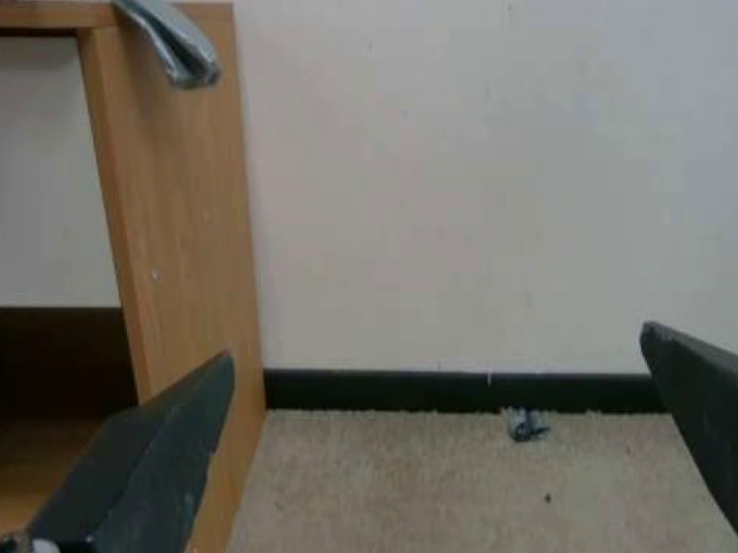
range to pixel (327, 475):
69.9 cm
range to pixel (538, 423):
78.6 cm
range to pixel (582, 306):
78.1 cm
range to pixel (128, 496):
8.1 cm
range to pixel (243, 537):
61.9 cm
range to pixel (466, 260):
76.4 cm
